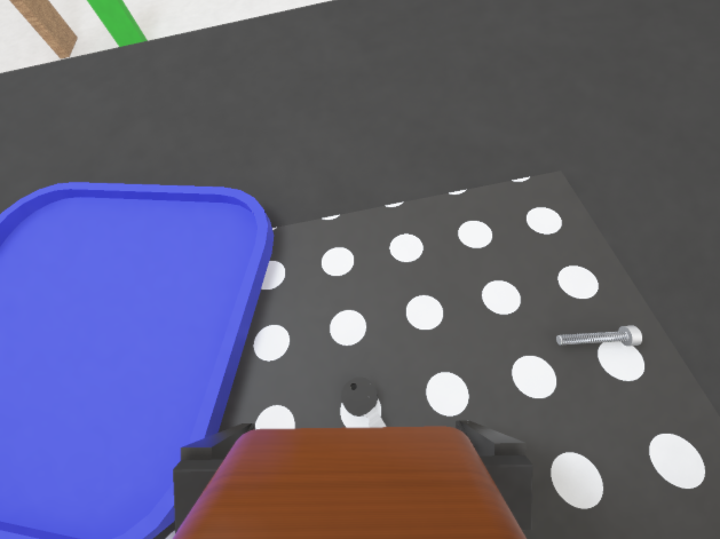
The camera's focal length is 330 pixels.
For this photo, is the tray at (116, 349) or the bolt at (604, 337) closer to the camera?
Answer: The closer one is the bolt.
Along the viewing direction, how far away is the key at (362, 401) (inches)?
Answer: The depth is 7.5 in.
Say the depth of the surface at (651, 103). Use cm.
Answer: Roughly 28.7 cm.
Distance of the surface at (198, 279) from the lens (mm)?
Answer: Estimated at 243 mm.
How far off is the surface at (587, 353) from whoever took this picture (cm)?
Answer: About 19.3 cm.
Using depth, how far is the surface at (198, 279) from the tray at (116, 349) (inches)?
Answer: Roughly 2.7 in in a straight line.
